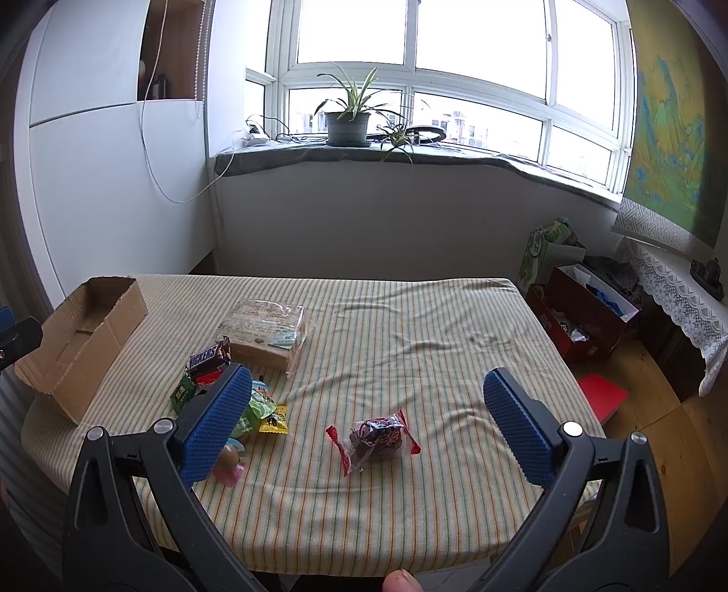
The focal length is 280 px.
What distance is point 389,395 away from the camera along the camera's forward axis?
0.28 metres

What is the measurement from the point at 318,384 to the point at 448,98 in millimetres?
1565

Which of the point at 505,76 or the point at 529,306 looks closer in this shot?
the point at 529,306

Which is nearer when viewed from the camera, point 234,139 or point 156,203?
point 156,203

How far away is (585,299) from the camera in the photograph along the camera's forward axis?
0.61 metres

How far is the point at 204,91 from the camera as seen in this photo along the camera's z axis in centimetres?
59.8

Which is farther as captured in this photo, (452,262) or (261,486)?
(452,262)

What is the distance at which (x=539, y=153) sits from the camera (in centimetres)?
133.7

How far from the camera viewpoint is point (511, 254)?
879 mm

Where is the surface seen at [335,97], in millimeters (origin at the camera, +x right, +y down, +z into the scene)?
(-161, -1028, 1261)

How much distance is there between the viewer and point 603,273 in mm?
725

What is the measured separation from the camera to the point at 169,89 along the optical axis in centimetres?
54.9

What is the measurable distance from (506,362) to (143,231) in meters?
0.77

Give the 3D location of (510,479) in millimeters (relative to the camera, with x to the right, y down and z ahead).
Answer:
(136, 180, 191)

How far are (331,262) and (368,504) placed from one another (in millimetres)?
770

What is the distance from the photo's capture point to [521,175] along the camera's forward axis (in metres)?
0.73

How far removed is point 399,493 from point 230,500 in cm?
14.7
